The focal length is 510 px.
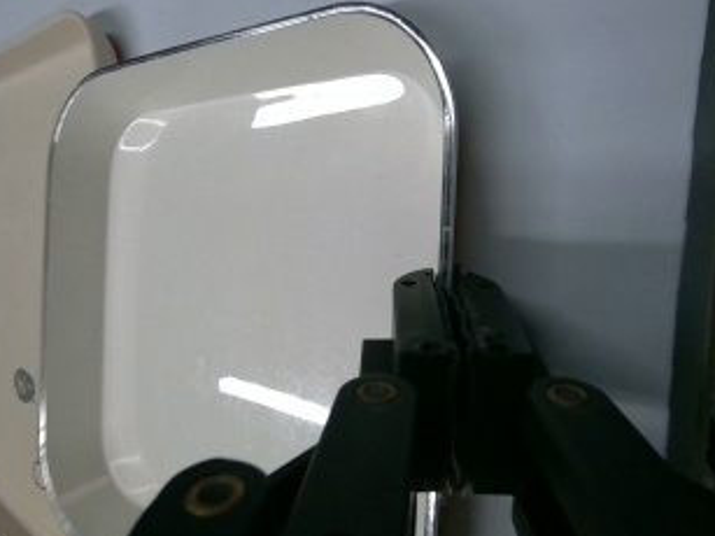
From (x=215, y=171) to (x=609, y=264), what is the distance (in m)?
0.136

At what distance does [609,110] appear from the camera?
100 mm

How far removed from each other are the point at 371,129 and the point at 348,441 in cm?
9.5

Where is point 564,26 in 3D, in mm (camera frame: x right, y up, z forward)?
(44, 51, 105)

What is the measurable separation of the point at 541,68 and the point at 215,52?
10.3 cm

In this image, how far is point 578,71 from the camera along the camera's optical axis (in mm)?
103

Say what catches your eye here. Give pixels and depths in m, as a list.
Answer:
- plate [250, 259]: 0.175 m

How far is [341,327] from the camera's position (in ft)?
0.486

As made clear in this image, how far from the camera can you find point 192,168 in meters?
0.193

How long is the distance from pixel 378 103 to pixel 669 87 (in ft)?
0.223

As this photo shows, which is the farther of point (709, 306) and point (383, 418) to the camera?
point (709, 306)

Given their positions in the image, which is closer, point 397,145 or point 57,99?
point 397,145

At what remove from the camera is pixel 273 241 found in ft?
0.554

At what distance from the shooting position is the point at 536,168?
111 millimetres

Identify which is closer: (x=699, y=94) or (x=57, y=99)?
(x=699, y=94)

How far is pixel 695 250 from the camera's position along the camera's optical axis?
0.299ft

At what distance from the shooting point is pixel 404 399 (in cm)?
6.9

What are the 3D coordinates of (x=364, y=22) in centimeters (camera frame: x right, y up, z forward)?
(0.2, 5.2, 10.8)
